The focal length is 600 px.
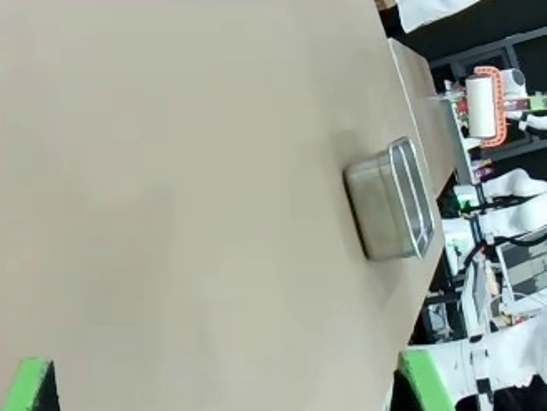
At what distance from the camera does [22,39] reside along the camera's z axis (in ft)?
0.785

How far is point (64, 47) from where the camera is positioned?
0.266 m

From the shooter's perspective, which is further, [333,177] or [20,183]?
[333,177]

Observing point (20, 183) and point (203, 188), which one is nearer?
point (20, 183)

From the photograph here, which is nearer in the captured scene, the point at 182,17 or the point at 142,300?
the point at 142,300

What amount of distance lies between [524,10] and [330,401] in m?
4.260

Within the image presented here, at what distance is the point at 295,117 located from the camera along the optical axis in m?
0.541

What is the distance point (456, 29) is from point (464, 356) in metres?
3.688

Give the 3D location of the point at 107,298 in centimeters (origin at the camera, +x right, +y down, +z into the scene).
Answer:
(-7.1, 4.0, 25.1)

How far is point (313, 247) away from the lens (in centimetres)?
50.0

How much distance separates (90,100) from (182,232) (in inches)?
3.44

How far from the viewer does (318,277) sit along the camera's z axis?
49.3 centimetres

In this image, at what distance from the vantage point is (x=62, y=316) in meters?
0.223

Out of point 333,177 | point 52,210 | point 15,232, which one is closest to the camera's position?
point 15,232

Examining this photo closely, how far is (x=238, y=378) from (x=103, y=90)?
17.5cm

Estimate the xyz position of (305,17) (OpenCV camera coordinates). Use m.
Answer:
(0.038, -0.212, 0.661)

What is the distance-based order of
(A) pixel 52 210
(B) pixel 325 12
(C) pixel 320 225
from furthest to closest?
1. (B) pixel 325 12
2. (C) pixel 320 225
3. (A) pixel 52 210

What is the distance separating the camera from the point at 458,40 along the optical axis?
13.999ft

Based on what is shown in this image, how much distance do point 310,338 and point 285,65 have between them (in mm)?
254

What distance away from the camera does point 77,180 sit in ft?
0.828

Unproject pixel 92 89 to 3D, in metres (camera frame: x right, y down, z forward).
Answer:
(-0.087, -0.056, 0.278)

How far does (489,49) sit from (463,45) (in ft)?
0.675

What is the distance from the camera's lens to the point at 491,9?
4095 millimetres
